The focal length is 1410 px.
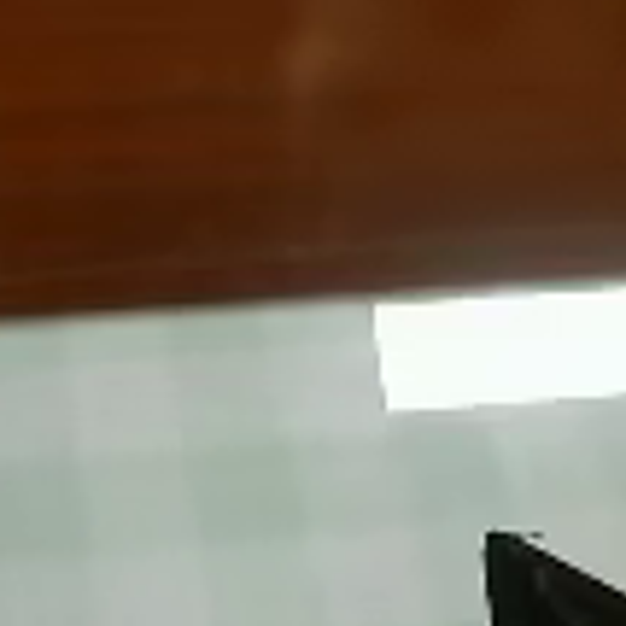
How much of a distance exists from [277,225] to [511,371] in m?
0.11

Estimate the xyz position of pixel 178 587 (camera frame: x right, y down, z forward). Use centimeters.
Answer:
(-4.4, 9.0, 45.7)

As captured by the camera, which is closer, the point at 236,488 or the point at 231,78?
the point at 236,488

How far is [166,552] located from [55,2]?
26.6cm

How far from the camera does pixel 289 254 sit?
0.55 metres

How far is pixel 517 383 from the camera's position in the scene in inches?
20.55

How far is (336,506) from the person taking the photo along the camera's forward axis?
1.584ft

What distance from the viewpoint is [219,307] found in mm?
524

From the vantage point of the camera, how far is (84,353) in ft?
1.65

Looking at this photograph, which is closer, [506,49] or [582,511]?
[582,511]

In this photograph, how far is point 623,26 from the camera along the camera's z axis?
0.65 m

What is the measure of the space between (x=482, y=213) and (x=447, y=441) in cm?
11.1

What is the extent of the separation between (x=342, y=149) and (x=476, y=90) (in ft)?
0.24

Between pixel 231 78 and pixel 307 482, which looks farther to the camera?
pixel 231 78

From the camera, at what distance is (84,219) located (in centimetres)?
54.0

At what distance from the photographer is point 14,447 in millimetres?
476

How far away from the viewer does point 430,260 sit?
55.2cm

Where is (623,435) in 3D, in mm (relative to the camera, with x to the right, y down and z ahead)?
(112, 45, 516)

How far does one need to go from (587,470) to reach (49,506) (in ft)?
0.62

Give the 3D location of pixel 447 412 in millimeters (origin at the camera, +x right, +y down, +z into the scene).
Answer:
(48, 36, 510)

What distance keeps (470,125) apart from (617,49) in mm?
88
